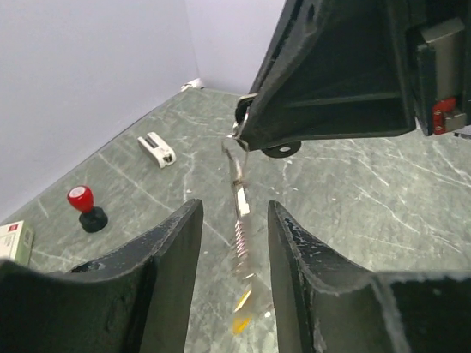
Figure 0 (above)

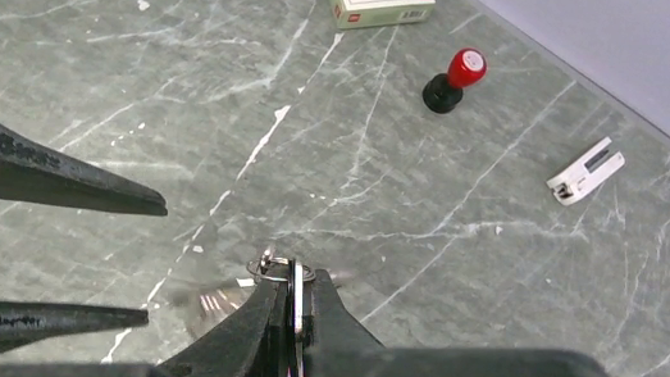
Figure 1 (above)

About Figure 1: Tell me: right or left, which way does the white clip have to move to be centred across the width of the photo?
Left
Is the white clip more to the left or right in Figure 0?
Left
